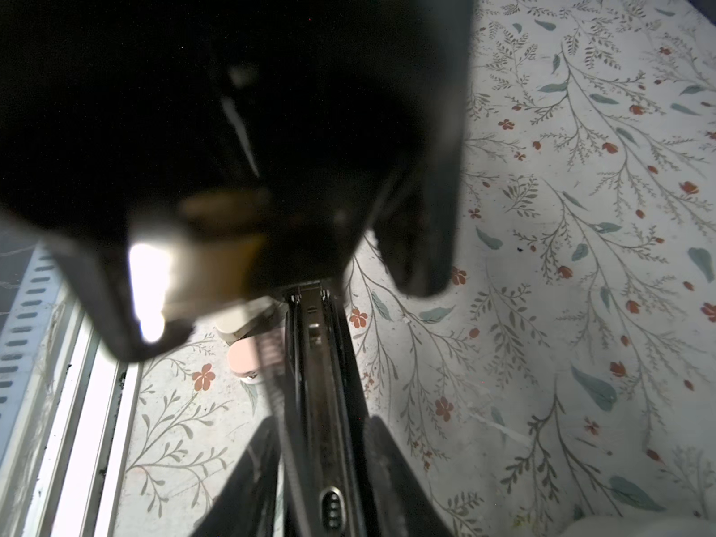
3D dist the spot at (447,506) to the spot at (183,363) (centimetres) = 21
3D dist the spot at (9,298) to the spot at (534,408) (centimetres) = 45
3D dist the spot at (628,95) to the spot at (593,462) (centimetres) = 39
